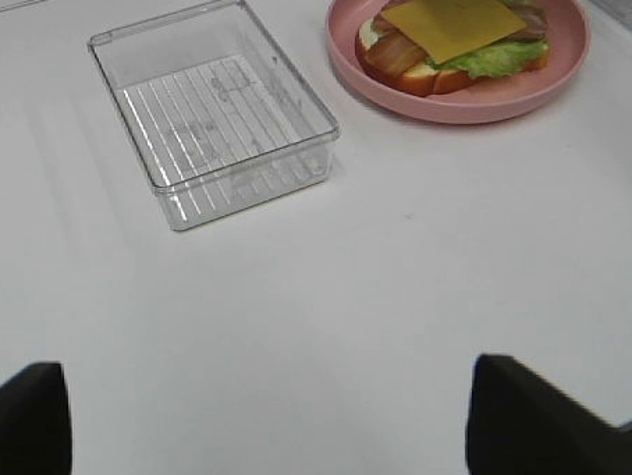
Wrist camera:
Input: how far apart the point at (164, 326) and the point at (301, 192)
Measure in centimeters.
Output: 14.0cm
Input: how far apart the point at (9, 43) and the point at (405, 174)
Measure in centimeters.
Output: 38.2cm
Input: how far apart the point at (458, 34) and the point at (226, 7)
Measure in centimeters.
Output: 18.8cm
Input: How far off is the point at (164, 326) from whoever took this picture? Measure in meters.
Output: 0.417m
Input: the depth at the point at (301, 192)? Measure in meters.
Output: 0.490m
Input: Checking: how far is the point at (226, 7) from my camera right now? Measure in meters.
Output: 0.561m
